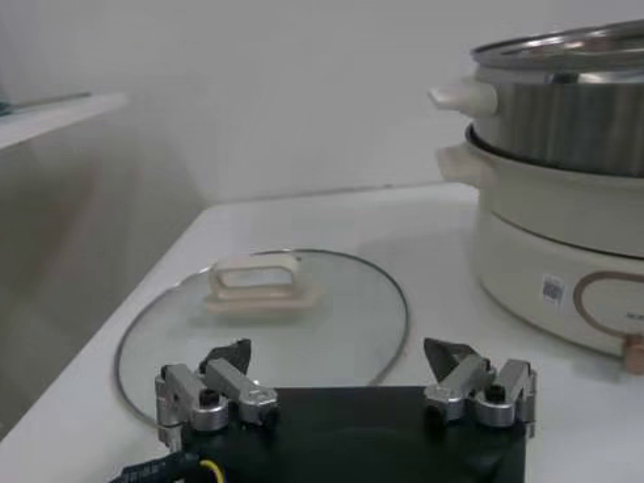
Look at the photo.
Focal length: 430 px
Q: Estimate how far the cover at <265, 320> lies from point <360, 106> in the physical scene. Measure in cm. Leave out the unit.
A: 41
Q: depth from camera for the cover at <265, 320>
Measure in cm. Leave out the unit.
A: 43
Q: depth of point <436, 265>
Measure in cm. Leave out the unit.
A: 49
